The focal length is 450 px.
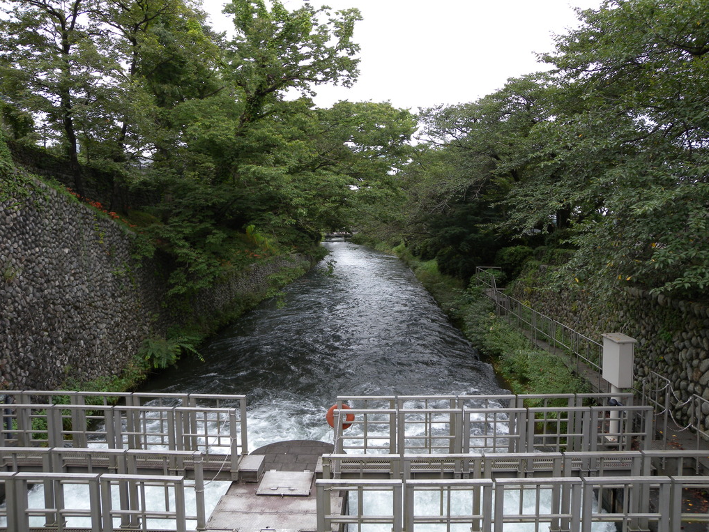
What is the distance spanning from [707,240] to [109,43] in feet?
48.3

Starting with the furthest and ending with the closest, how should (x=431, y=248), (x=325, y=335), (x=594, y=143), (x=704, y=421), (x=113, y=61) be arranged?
1. (x=431, y=248)
2. (x=325, y=335)
3. (x=113, y=61)
4. (x=594, y=143)
5. (x=704, y=421)

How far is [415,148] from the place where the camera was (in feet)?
73.2

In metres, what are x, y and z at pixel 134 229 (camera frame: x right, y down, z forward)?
(-7.08, -1.17, 14.46)

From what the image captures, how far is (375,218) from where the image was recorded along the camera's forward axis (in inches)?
690

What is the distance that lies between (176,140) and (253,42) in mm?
4032

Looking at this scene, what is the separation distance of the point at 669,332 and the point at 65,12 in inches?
670

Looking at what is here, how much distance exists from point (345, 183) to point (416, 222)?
9.15 m

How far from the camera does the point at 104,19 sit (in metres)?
14.2

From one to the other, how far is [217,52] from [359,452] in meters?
14.1

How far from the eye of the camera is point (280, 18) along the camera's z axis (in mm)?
14688

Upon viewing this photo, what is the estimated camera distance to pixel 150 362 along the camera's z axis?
13604mm

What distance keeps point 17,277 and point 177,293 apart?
710 cm

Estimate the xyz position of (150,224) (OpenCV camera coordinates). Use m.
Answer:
(-7.30, -1.50, 16.04)

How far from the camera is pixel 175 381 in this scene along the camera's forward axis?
1318 cm

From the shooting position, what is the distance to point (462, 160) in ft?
61.9

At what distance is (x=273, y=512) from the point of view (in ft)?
19.0

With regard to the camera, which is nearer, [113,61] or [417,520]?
[417,520]

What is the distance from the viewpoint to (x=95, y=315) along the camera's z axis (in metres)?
11.6

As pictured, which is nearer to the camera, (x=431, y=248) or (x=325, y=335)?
(x=325, y=335)

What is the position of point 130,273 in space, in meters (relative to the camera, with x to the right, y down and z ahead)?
(-6.79, 0.23, 13.56)

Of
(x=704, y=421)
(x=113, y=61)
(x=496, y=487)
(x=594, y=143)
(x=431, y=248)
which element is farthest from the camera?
(x=431, y=248)

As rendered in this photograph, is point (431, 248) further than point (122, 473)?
Yes
